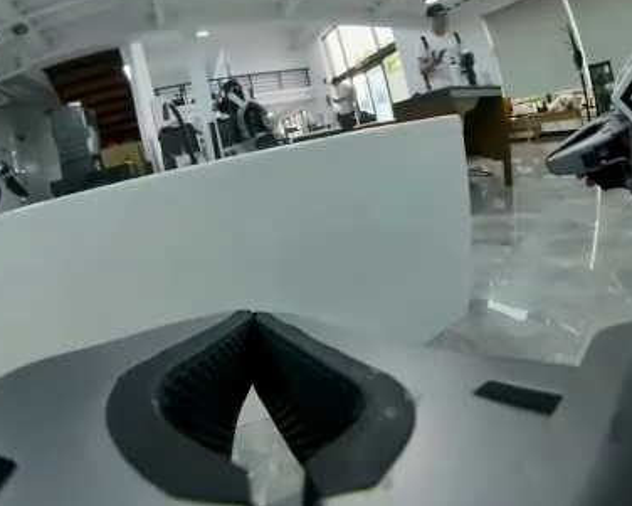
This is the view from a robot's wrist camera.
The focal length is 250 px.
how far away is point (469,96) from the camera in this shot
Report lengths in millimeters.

1288

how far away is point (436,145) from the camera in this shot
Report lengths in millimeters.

544

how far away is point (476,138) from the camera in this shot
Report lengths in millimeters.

1809

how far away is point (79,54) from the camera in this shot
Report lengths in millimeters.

1571

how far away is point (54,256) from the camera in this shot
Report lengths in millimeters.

269

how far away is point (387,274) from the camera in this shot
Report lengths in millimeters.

569

